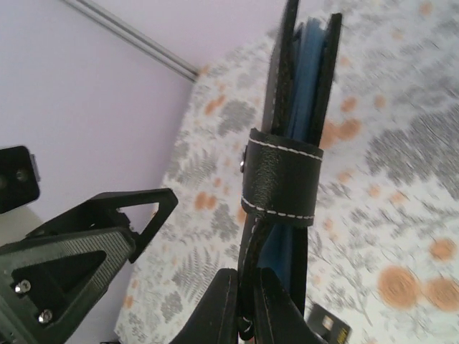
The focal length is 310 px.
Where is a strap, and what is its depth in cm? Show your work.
Pixel: (283, 160)
Edge pixels: (272, 222), (288, 138)
Apparent span = sqrt((288 - 272)**2 + (222 - 138)**2) = 86 px
True span ~ 2.1 cm
Depth = focal length * true span / apparent span = 310 * 2.1 / 86 = 7.6 cm
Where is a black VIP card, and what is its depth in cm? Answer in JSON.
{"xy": [325, 325], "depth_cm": 33.9}
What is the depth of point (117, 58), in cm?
75.3
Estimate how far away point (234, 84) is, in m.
0.68
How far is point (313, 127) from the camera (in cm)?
8.3
